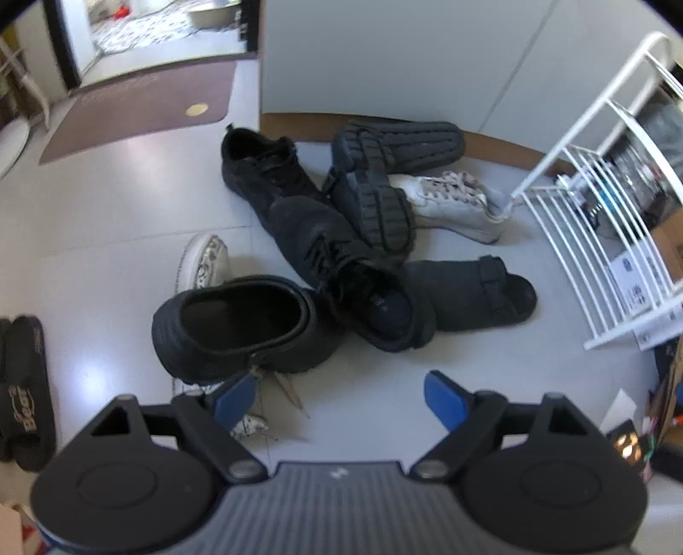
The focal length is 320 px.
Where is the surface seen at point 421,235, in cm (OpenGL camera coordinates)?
(16.0, 12.7, -58.2)

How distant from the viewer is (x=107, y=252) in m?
0.458

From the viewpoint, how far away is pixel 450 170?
0.677 metres

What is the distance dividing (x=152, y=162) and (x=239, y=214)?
0.885 feet

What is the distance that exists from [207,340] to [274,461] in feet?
0.698

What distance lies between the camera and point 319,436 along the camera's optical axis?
16.37 inches

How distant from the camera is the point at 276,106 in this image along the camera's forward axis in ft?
1.677

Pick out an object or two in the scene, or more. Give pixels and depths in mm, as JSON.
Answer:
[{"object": "shoes", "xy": [354, 239], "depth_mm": 408}, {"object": "black clog", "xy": [239, 329], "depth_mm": 333}]

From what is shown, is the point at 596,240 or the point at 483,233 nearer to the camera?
the point at 483,233

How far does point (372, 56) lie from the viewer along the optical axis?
0.430 meters

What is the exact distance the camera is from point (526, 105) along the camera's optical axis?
20.65 inches

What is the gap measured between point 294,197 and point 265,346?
0.244m

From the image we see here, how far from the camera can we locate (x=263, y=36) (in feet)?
1.250

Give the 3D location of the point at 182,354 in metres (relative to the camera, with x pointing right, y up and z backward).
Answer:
(-0.142, -0.048, -0.261)

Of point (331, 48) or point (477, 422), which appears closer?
point (477, 422)

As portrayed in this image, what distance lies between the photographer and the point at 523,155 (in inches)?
27.35

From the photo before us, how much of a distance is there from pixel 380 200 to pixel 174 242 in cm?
35.3

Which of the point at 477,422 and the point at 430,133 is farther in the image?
the point at 430,133
